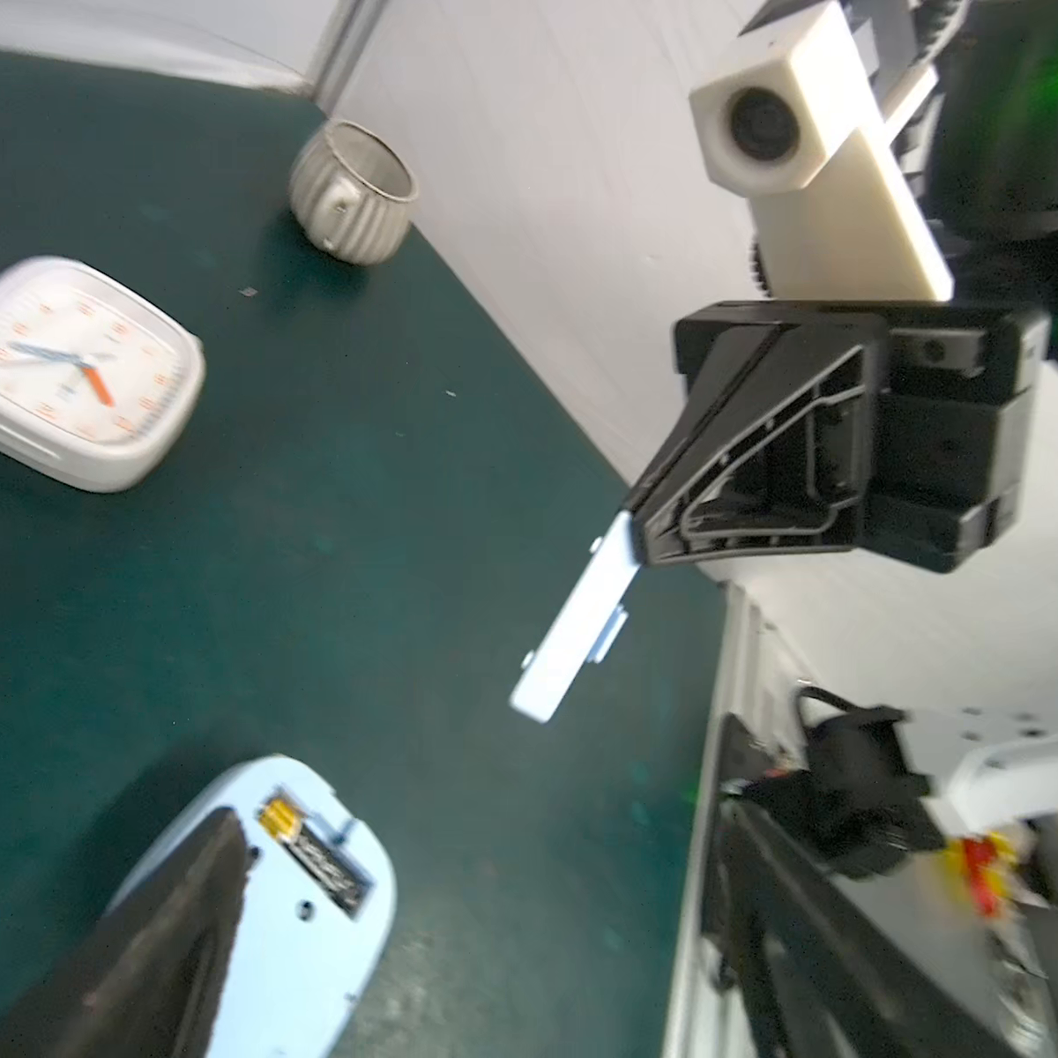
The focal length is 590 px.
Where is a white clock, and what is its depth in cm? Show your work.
Pixel: (70, 372)
Opposite edges: (16, 458), (120, 285)
Size in the image = sqrt((120 - 16)**2 + (458 - 285)**2) = 202 px
Physical size ~ 9.6 cm
Distance from the camera = focal length * physical size / size in the image = 590 * 9.6 / 202 = 28.0 cm
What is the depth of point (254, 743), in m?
0.277
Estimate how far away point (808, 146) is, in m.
0.147
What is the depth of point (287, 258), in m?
0.480
